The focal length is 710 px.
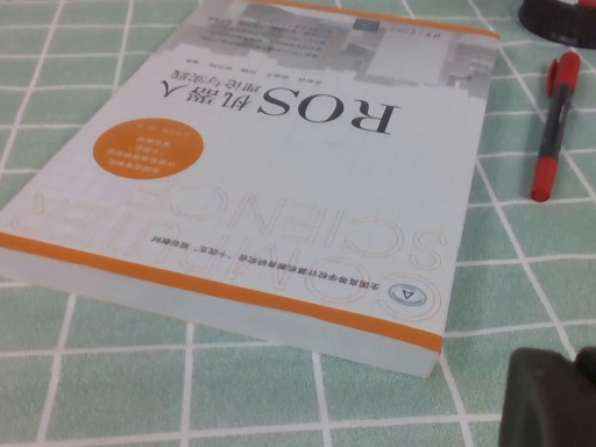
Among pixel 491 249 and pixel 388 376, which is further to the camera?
pixel 491 249

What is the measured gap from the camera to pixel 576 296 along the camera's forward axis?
306 millimetres

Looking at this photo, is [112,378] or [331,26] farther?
[331,26]

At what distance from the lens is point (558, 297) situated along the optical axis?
306 millimetres

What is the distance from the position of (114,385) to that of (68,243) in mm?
70

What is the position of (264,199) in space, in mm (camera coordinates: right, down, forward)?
(-16, -11, 332)

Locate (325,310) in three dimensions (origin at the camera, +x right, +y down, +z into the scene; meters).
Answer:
(0.011, 0.034, 0.278)

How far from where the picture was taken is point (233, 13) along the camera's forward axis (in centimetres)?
49.0

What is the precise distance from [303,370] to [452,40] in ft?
0.89

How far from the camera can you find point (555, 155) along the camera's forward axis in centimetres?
37.3

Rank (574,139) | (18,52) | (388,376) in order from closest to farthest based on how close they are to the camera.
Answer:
(388,376) < (574,139) < (18,52)

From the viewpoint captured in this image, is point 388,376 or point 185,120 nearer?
point 388,376

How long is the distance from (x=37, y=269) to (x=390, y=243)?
0.15 meters

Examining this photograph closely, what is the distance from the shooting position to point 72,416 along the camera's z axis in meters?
0.26

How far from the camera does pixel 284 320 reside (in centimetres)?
28.0

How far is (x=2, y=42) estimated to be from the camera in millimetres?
500

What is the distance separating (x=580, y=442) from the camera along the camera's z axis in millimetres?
81

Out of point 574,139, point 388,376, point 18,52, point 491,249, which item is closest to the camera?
point 388,376

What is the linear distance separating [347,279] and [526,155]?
0.513ft

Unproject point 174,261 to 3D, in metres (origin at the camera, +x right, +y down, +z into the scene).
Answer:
(-0.052, 0.016, 0.298)

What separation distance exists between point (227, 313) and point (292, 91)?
169mm

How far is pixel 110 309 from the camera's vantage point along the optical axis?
0.30 meters

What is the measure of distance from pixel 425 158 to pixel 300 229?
8.6 cm
